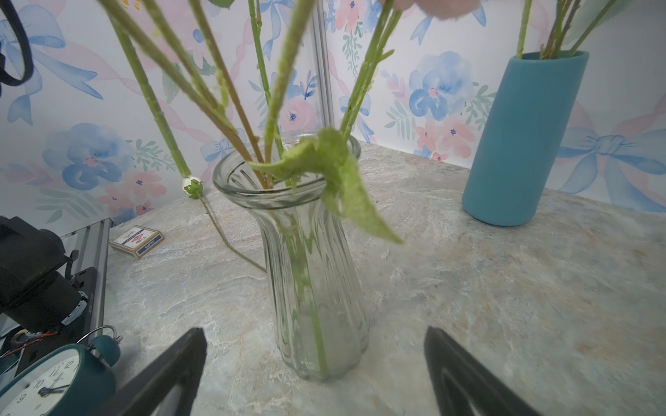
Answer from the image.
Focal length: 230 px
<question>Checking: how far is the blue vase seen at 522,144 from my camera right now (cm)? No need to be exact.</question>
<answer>30 cm</answer>
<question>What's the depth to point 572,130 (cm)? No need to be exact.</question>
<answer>40 cm</answer>
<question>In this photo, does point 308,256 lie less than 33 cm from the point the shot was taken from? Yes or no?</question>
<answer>Yes</answer>
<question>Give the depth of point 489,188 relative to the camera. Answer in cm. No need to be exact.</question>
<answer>35 cm</answer>
